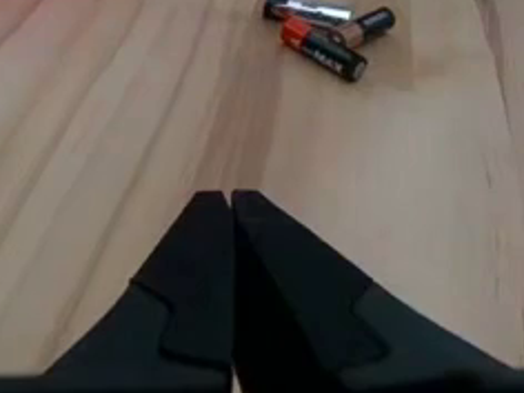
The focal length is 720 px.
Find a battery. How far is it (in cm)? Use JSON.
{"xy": [305, 36], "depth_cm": 38.6}
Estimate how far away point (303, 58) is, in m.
0.388
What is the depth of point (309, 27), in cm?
39.7
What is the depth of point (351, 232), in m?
0.284
